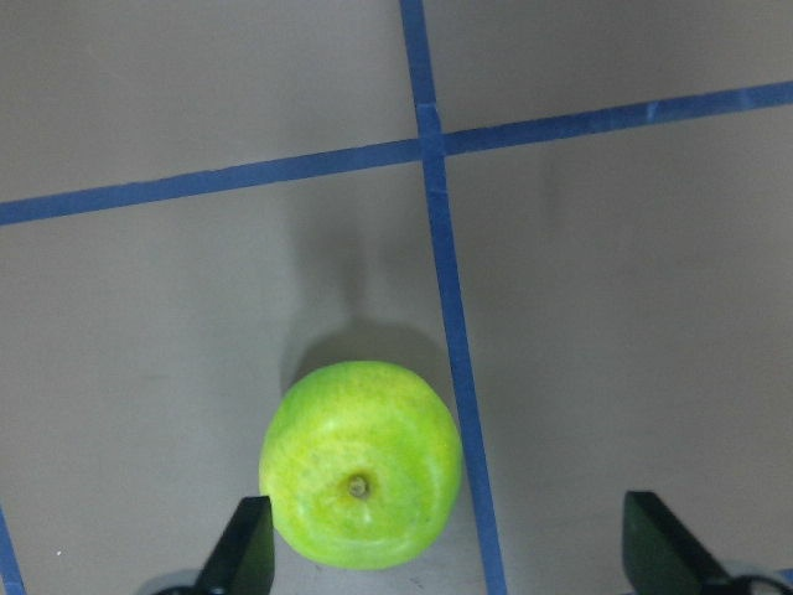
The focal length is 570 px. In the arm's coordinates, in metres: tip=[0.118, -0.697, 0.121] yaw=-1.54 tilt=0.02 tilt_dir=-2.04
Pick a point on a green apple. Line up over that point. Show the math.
Green apple: at (362, 461)
Where the gripper would land: (431, 435)
Gap right in the image: about -0.025 m
Gap up in the image: about -0.007 m
Image right, in the arm's axes = (cos(yaw), sin(yaw)) = (cos(-1.54), sin(-1.54)) = (0.031, -1.000)
Image up, in the arm's axes = (-sin(yaw), cos(yaw)) = (1.000, 0.031)
Move = gap right * image right + gap up * image up = -0.025 * (0.031, -1.000) + (-0.007) * (1.000, 0.031) = (-0.008, 0.025) m
Goal = tip + move = (0.118, -0.697) + (-0.008, 0.025) = (0.110, -0.672) m
Distance to move = sqrt((-0.008)^2 + 0.025^2) = 0.026 m
Already lined up (within 0.02 m)? 0.026 >= 0.02, so no
